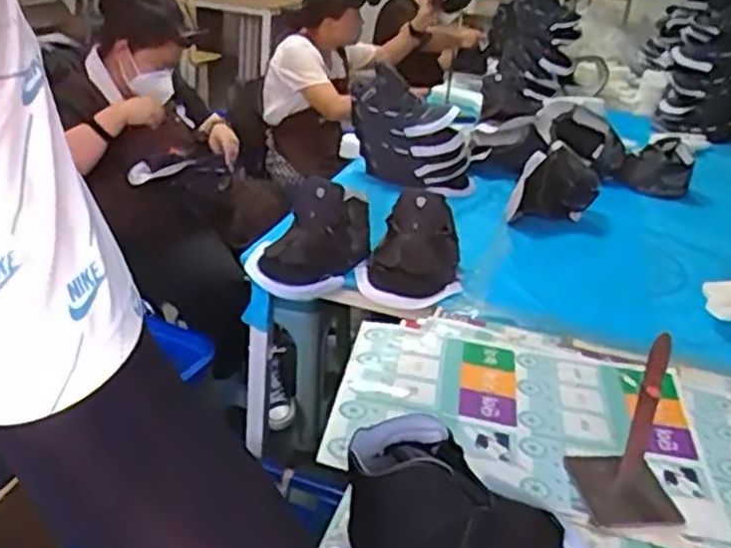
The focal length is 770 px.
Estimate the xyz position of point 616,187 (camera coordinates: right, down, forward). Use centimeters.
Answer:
(70.3, -24.1, 215.2)

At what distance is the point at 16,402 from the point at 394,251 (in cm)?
119.3

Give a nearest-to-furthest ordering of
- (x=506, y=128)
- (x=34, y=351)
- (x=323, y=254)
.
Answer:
(x=34, y=351) → (x=323, y=254) → (x=506, y=128)

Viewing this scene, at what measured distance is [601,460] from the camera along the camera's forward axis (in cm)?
104.8

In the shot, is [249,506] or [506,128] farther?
[506,128]

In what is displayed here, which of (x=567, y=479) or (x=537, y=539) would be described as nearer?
(x=537, y=539)

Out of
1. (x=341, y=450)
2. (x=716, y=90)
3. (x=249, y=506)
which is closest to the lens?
(x=249, y=506)

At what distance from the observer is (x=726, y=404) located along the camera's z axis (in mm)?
1229

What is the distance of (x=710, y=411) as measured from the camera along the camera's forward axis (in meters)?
1.205

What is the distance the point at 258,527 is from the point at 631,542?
714mm

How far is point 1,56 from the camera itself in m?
0.295

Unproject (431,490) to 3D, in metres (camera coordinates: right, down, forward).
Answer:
(0.073, 0.240, 0.851)

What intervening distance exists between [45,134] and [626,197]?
2023 mm

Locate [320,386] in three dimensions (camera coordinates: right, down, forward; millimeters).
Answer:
(-129, 323, 2209)

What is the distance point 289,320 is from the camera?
216.4 centimetres

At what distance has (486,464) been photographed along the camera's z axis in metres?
1.034

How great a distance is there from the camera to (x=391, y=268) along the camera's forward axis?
1.468 m

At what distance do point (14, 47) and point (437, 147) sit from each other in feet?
5.510

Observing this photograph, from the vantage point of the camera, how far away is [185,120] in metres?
2.184

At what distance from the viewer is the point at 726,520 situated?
99.8 centimetres

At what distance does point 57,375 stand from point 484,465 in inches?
31.40

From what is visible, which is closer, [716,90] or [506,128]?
[506,128]

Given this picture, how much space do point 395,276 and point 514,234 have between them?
1.411 ft
